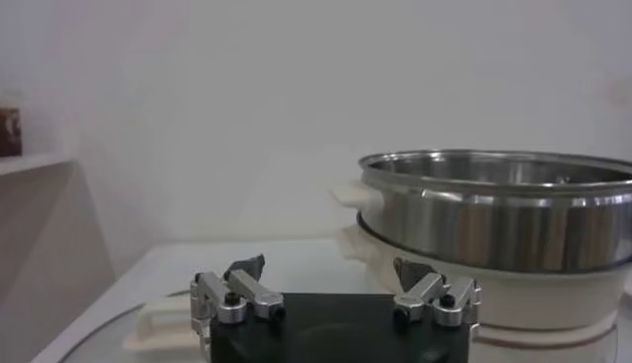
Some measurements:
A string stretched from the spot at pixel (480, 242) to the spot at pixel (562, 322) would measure 9 cm.
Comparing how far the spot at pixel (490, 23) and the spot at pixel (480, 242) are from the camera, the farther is the spot at pixel (490, 23).
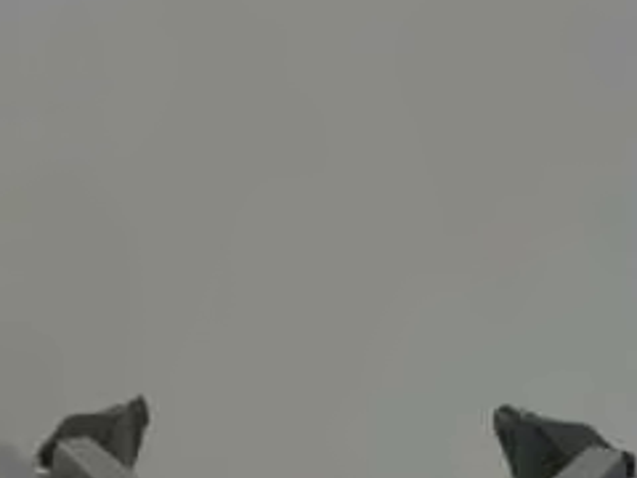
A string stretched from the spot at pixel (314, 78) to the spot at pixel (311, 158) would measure 6 cm.
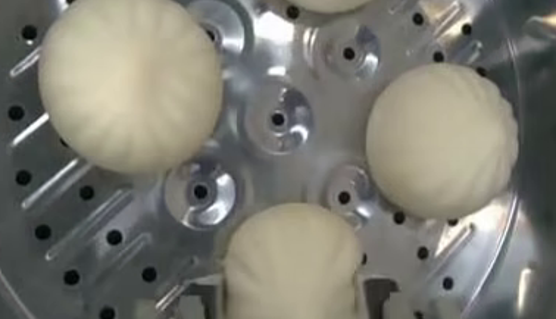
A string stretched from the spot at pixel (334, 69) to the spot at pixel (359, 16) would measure 3 cm.
